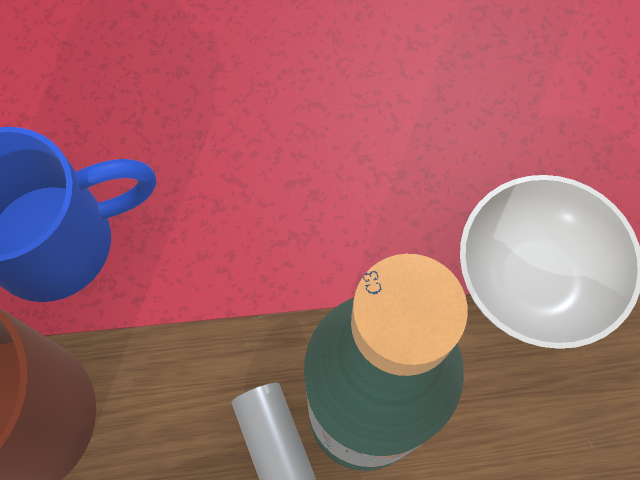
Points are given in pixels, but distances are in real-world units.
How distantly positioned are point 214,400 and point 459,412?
0.438ft

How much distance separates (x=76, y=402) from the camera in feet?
1.27

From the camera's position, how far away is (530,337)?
0.41 metres

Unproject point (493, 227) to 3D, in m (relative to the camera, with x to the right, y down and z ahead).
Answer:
(0.099, -0.007, 0.445)

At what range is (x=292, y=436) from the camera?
397 millimetres

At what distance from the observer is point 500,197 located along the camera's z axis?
43.7cm

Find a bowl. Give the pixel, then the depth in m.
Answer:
(551, 261), 0.445 m

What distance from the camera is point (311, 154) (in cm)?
47.2

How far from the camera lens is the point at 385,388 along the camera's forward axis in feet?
0.78

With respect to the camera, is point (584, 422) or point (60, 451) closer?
point (60, 451)

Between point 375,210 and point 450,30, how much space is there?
0.441 feet

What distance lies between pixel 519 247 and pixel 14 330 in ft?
0.90

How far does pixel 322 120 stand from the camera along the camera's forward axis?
0.48 meters

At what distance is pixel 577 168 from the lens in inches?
18.46

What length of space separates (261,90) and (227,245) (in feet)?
0.34

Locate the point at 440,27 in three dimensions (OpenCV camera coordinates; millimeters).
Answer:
(78, -137, 502)

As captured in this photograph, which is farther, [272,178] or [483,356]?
[272,178]

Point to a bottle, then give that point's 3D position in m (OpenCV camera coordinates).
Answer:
[387, 363], at (0.018, 0.032, 0.205)
